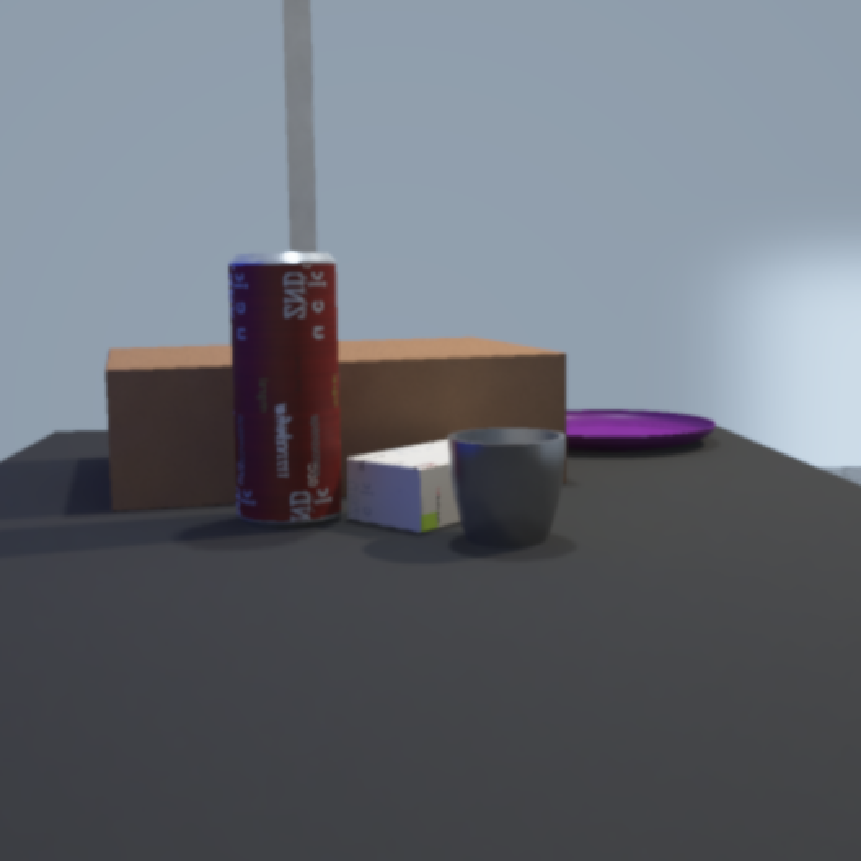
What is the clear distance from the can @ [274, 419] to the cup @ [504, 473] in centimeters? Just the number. 6
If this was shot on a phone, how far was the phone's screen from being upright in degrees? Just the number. 8
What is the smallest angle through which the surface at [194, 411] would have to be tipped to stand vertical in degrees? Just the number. 0
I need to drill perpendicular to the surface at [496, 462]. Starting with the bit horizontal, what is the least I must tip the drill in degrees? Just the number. 2
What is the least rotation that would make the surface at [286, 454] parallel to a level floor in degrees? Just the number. 90
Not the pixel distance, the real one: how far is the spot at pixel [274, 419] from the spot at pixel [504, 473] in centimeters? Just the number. 12
